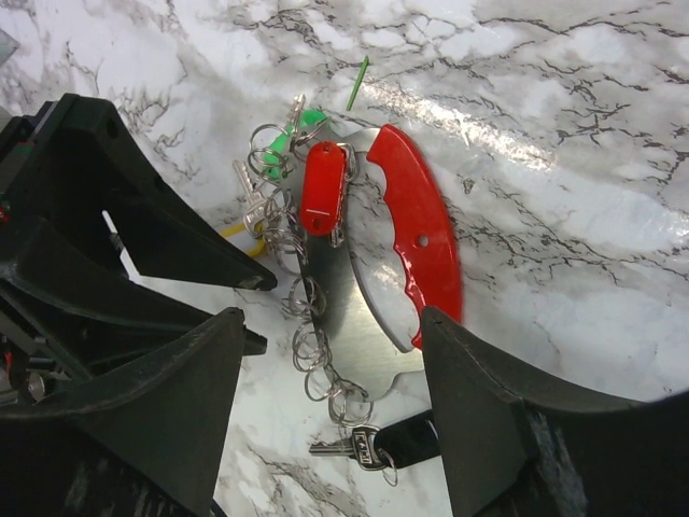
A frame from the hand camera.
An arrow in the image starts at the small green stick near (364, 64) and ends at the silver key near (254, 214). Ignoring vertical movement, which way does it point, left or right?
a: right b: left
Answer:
b
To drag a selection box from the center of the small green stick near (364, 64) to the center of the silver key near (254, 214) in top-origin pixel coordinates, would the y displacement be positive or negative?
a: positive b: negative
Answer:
a
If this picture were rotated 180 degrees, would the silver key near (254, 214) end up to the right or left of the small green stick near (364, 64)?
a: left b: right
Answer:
b
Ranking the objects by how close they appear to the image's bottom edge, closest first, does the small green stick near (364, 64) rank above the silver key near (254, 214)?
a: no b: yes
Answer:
a
